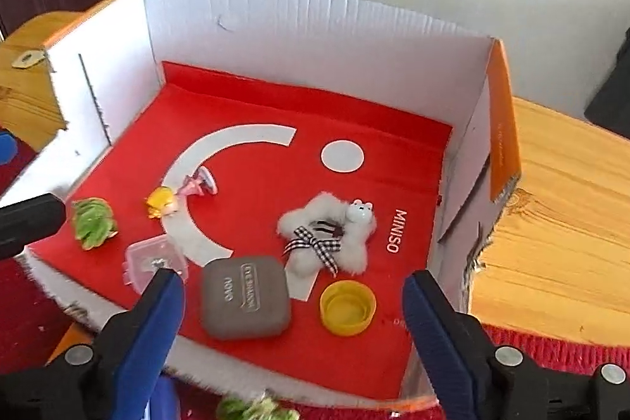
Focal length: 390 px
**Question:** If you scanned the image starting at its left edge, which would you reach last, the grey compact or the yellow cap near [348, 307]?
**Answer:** the yellow cap

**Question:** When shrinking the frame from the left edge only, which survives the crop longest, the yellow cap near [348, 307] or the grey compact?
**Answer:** the yellow cap

